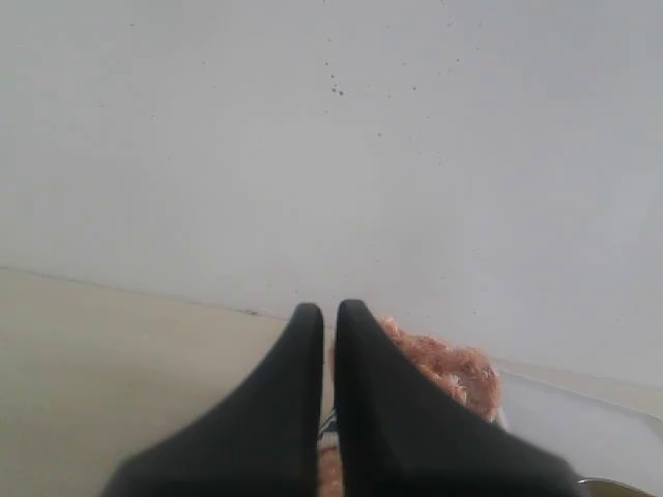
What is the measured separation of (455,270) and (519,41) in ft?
1.011

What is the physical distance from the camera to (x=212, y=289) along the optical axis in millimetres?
703

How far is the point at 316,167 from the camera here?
0.646 meters

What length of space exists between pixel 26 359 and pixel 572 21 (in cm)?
69.4

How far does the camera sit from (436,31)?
594 mm

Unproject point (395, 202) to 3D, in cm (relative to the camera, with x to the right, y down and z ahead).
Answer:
(8.7, -3.1, 67.5)

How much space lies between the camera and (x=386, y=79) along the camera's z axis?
61.0cm

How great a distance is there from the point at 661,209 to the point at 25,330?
31.81 inches

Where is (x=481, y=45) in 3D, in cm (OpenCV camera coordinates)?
(17.8, -21.2, 60.4)

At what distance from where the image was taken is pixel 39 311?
59.2 cm

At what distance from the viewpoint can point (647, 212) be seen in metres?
0.710

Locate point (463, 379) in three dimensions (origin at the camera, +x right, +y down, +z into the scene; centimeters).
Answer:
(12.0, 13.8, 45.8)

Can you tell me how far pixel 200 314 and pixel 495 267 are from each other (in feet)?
1.364

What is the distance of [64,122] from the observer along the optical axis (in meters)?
0.601

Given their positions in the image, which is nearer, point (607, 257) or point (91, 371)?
point (91, 371)

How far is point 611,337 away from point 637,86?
38.1cm

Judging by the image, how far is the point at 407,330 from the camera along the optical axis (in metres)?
0.761

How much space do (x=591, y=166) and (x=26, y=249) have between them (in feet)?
2.426

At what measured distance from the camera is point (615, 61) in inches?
24.59
